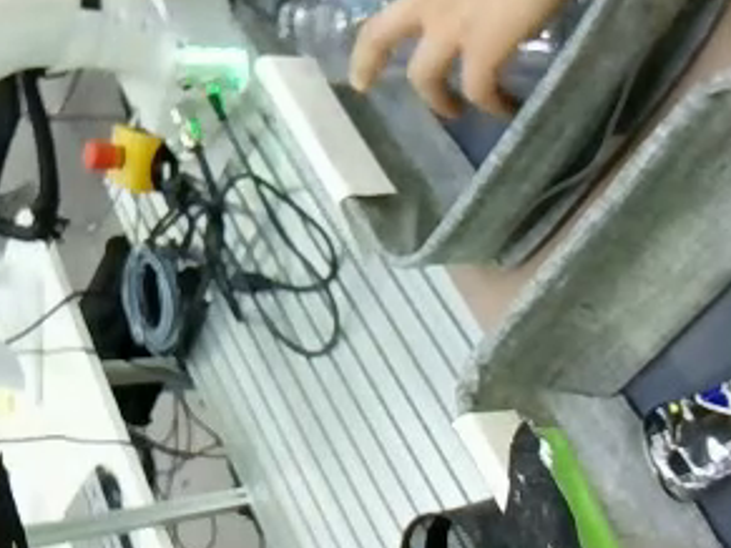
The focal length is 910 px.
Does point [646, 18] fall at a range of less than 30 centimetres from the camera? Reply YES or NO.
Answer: NO
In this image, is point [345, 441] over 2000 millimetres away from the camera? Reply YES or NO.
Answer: NO
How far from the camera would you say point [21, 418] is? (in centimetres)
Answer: 119.1 centimetres
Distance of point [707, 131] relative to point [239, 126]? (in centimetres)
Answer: 68.7 centimetres
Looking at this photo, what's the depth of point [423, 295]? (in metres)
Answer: 0.808 metres
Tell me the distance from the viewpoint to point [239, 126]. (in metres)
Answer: 0.990 metres
